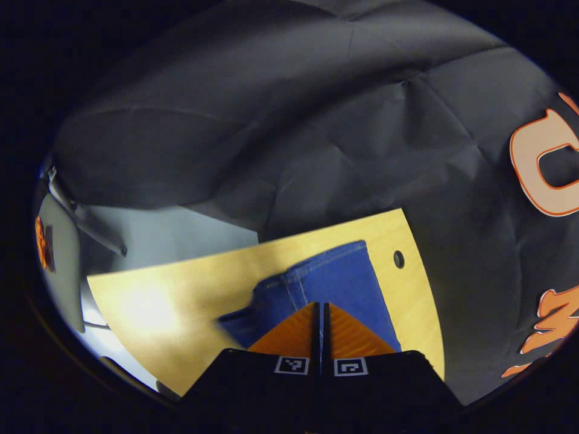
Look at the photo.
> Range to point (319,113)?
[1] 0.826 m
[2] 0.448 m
[2] 0.448 m
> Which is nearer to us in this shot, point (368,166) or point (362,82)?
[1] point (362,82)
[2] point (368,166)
[1] point (362,82)
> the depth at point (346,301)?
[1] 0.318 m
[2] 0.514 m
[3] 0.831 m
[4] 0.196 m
[1] 0.318 m
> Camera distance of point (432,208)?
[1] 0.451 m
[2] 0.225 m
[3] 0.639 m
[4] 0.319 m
[1] 0.451 m
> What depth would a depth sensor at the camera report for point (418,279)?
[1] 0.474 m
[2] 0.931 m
[1] 0.474 m
